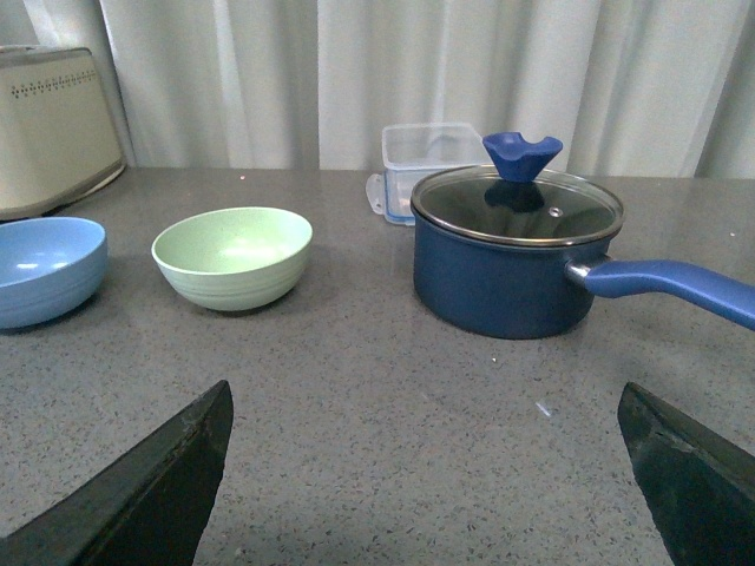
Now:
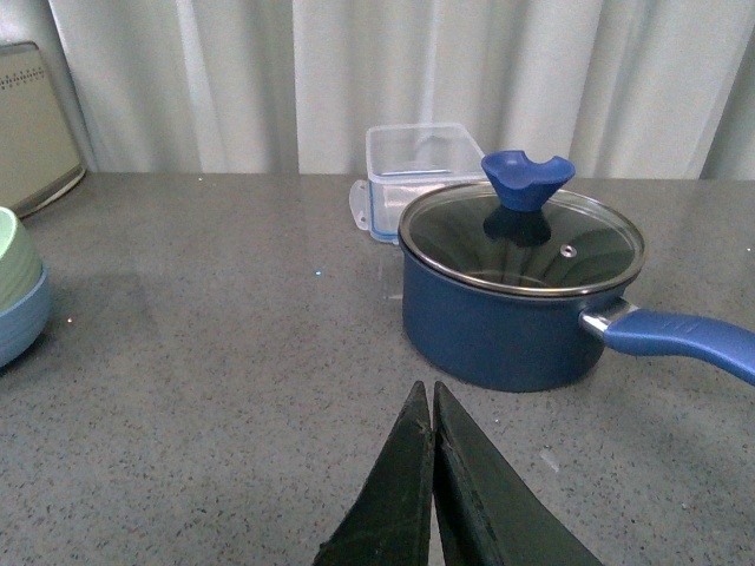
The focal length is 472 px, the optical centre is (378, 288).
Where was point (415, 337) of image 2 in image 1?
[424, 295]
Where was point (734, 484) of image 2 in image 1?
[697, 408]
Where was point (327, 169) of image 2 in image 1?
[345, 165]
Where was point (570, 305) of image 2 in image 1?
[557, 256]
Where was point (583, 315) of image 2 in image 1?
[568, 265]
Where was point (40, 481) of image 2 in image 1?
[107, 395]
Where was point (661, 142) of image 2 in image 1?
[656, 142]
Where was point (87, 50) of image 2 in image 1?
[134, 55]
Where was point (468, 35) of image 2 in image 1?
[476, 43]
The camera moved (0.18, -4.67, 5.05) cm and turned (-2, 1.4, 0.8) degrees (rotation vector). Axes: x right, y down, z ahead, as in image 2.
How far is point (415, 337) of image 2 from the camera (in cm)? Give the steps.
Match in image 1: (424, 295)
Lens distortion: small
With the camera's turn undone = (424, 295) rotated by (2, -1.4, -0.8) degrees = (412, 278)
Disparity in y = 278 - 337 = -59 px
Pixels from centre = 278 - 288 = -10 px
Depth = (focal length × move down - pixels from centre × move ahead) / disparity = (472 × (-4.67) - (-10) × 5.05) / (-59) = (-2204.24 - (-50.5)) / (-59) = -2153.74 / (-59) = 36.5 cm
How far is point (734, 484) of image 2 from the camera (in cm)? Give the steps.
Match in image 1: (697, 408)
Lens distortion: small
With the camera's turn undone = (697, 408) rotated by (2, -1.4, -0.8) degrees = (680, 385)
Disparity in y = 385 - 484 = -99 px
Pixels from centre = 385 - 288 = 97 px
Depth = (focal length × move down - pixels from centre × move ahead) / disparity = (472 × (-4.67) - 97 × 5.05) / (-99) = (-2204.24 - 489.85) / (-99) = -2694.09 / (-99) = 27.2 cm
